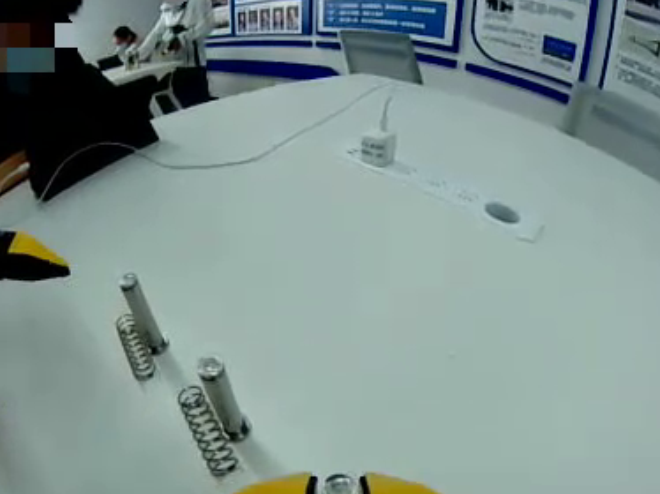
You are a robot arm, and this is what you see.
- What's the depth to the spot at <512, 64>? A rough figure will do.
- roughly 171 centimetres
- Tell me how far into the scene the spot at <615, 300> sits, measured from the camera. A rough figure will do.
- roughly 27 centimetres
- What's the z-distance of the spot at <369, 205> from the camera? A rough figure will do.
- roughly 37 centimetres
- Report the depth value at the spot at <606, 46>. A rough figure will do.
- roughly 126 centimetres
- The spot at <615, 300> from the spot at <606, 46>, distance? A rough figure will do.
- roughly 183 centimetres
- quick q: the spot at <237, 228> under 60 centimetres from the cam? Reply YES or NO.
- YES
